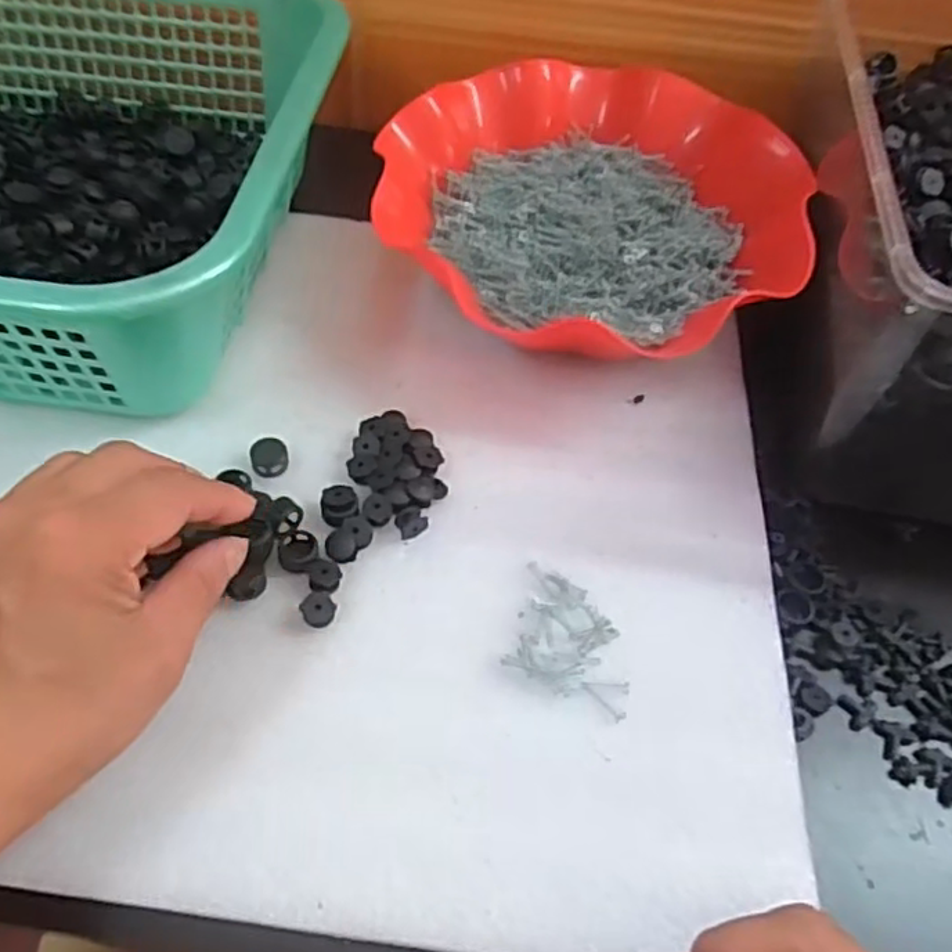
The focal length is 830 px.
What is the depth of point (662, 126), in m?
0.421
